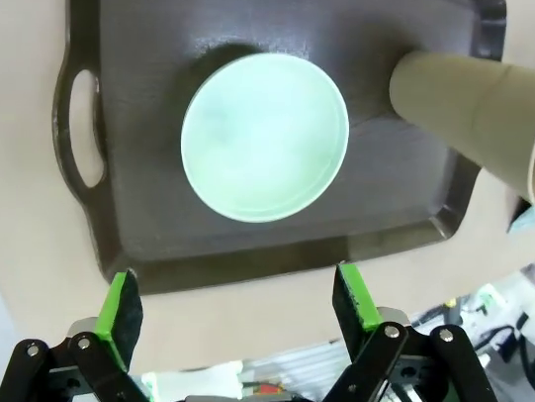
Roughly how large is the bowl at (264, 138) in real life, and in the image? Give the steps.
Physical span ≈ 11.4 cm
Edges: (265, 52), (265, 222)
Span in the image = 222 − 52 = 170 px
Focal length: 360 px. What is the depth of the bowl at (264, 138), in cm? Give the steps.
Distance = focal length × physical span ÷ span in the image = 360 × 11.4 ÷ 170 = 24.1 cm
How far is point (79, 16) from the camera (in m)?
0.196
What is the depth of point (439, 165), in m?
0.367
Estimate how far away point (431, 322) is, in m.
0.790
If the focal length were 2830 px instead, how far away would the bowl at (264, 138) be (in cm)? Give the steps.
Distance = focal length × physical span ÷ span in the image = 2830 × 11.4 ÷ 170 = 189.8 cm
